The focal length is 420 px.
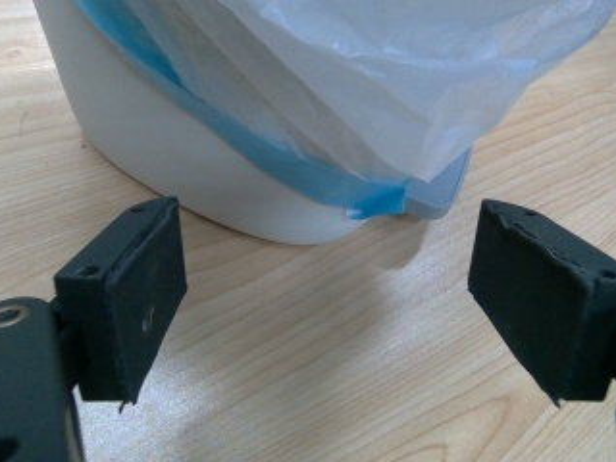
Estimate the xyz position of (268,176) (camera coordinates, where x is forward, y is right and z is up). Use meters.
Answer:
(0.163, -0.015, 0.021)

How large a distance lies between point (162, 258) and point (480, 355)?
0.526ft

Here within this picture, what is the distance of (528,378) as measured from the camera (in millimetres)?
193

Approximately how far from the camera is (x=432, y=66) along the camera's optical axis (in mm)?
99

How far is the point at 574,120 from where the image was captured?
33.2 cm

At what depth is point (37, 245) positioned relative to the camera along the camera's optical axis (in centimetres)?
18.1

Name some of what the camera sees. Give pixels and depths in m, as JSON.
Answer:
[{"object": "pale plastic bag", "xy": [395, 77], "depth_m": 0.097}]

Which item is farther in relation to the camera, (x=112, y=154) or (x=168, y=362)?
(x=112, y=154)

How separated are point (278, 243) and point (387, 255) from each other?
57 mm

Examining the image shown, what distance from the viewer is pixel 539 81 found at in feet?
1.17

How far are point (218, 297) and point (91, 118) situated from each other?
0.327 ft

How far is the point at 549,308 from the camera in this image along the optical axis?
8.3 cm

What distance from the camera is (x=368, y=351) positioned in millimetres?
186

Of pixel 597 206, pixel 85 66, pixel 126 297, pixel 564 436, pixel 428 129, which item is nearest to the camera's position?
pixel 126 297

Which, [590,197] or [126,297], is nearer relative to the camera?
[126,297]

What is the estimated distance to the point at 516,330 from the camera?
93 mm

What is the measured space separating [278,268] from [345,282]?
0.03m

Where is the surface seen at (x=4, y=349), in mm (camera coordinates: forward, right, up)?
(62, -46, -18)
